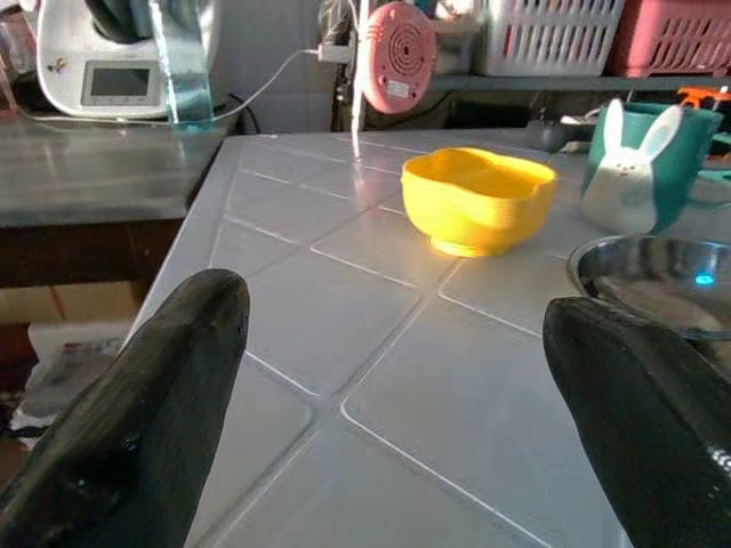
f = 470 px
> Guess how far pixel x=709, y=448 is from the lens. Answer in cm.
5.8 cm.
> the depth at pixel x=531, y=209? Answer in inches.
11.2 in.
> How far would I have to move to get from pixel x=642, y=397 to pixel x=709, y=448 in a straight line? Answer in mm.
11 mm.
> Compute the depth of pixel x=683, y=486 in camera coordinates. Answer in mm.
61 mm.
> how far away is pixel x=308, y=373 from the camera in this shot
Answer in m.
0.219 m.
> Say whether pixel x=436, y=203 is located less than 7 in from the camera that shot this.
No.
